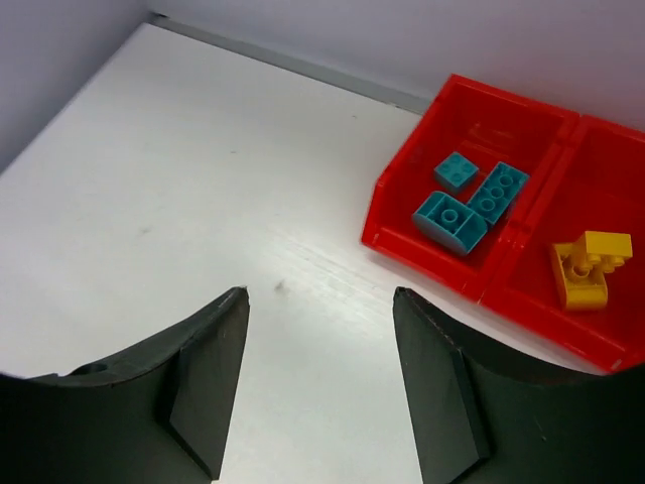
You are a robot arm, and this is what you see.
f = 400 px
**Suppose the photo is turned upside down. Does the grey strip end up nearer the bottom than the yellow lego at (581, 262)?**
Yes.

**In a coordinate system for this image where y increases upward, would the grey strip get a higher y value than the yellow lego at (581, 262)?**
Yes.

**In which direction, leftward or rightward from the camera, would a sideways sweep of the yellow lego at (581, 262) bring it into contact with the grey strip?**
Leftward.

**If someone behind the camera can't find the grey strip, should I say check to the right or left of the yellow lego at (581, 262)?**
Left.

**Would the grey strip lead if the grey strip and the yellow lego at (581, 262) got reeled in toward the camera together?**
No.

